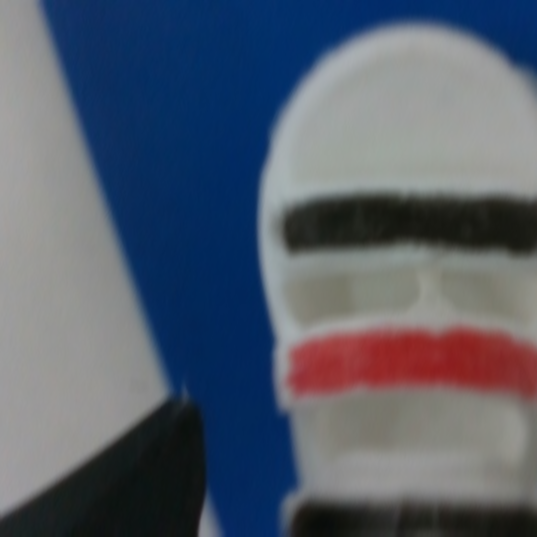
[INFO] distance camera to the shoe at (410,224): 11.3 centimetres
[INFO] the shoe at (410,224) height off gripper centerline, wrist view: up: 3.8 centimetres
